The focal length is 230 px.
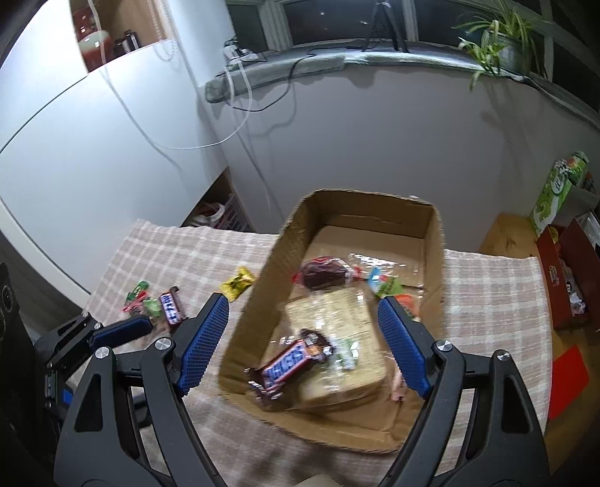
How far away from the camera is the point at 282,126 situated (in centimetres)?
60.0

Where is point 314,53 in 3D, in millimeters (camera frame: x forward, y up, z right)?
(482, 498, 37)

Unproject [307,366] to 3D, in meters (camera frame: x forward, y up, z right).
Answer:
(0.165, -0.104, 0.005)

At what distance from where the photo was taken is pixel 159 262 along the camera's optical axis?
1.156ft

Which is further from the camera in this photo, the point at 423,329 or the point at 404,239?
the point at 404,239

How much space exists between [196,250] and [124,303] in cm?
17.6

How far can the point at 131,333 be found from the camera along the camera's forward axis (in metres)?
0.12

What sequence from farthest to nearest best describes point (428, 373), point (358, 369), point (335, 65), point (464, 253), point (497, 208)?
point (497, 208) > point (335, 65) > point (464, 253) > point (358, 369) > point (428, 373)

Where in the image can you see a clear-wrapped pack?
(337,326)

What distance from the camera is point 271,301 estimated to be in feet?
0.78

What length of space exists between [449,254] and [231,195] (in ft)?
2.60

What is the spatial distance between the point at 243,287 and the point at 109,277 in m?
0.34

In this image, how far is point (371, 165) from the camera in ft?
1.99

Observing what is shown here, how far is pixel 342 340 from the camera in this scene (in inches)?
7.28

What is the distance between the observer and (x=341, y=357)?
177 mm

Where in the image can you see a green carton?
(558, 187)

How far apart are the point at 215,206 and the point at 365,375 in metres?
0.81

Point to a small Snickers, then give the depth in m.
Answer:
(171, 306), 0.268 m

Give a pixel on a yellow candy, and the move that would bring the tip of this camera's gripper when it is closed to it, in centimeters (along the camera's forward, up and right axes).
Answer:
[237, 283], offset (15.8, -2.4, -8.4)

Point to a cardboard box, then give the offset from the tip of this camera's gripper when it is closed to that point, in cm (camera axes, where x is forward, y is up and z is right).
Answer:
(262, 295), offset (9.5, -2.3, -4.0)

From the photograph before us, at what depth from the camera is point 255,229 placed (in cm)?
103.6

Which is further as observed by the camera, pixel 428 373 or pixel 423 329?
pixel 423 329
